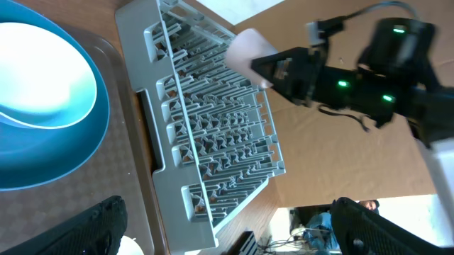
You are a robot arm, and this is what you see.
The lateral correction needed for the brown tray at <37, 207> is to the left.
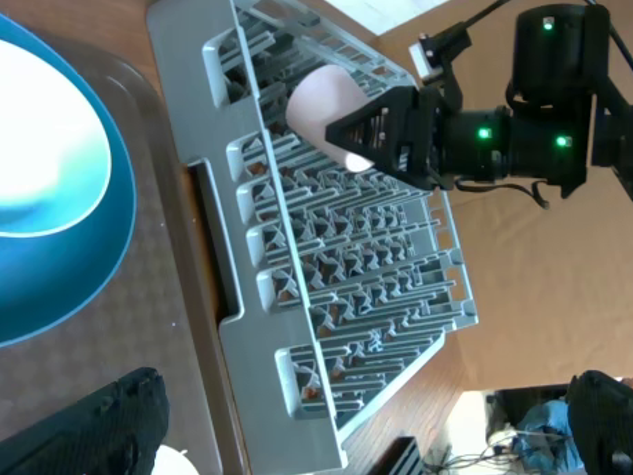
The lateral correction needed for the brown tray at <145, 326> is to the left.
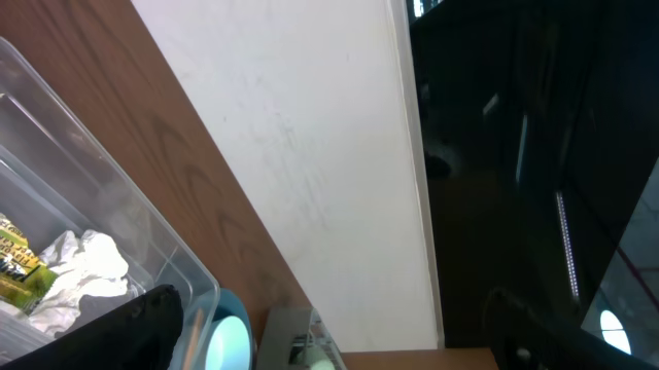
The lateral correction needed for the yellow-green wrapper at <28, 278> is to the left.
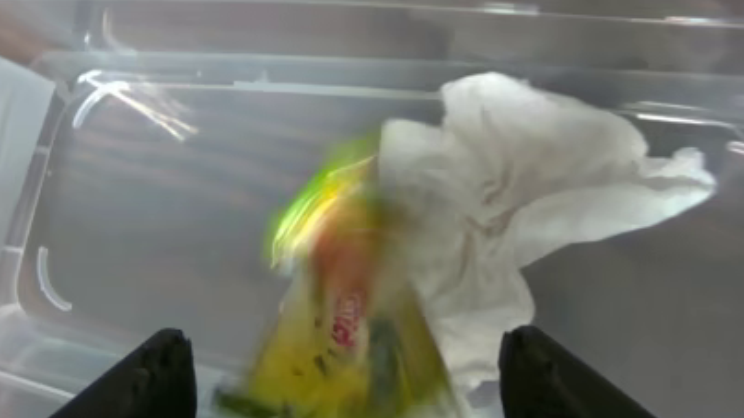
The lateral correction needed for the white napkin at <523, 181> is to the right.
